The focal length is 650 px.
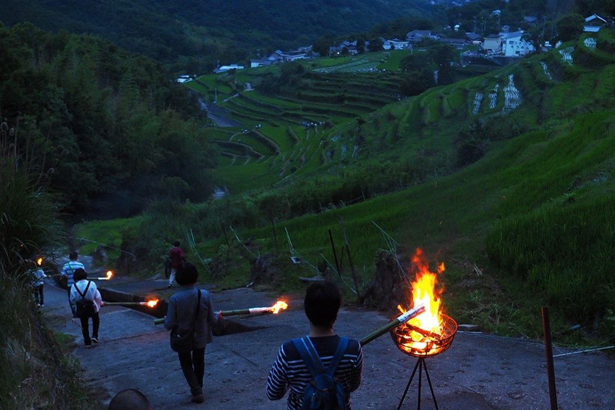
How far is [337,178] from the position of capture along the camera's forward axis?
73.9 ft

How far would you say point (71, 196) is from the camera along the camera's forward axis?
3447cm

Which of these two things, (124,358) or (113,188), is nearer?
(124,358)

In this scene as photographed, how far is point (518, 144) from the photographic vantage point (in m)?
18.0

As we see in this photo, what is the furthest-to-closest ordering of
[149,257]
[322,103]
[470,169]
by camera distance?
[322,103] → [149,257] → [470,169]

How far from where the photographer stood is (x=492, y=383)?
5.48 metres

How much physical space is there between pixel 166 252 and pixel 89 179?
17254mm

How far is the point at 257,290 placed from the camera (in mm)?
12617

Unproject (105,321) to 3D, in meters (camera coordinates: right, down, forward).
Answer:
(-4.06, 2.33, 12.95)

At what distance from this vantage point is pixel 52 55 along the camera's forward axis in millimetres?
51594

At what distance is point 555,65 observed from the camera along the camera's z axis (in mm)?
36000

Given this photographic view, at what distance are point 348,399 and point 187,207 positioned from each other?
80.9 ft

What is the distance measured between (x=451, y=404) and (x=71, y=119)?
34.7m

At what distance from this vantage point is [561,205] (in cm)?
939

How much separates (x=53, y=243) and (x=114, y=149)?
34.9 m

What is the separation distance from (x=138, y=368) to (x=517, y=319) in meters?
4.42

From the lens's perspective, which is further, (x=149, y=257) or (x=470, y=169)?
(x=149, y=257)

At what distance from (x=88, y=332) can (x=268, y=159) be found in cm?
4944

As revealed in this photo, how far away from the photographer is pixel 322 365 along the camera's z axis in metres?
3.08

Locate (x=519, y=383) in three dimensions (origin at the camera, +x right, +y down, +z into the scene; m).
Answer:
(1.78, 1.50, 5.43)

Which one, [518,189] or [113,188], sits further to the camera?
[113,188]

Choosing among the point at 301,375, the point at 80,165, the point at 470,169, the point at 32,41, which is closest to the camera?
the point at 301,375

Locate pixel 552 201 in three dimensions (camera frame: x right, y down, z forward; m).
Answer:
(3.92, -0.06, 10.32)
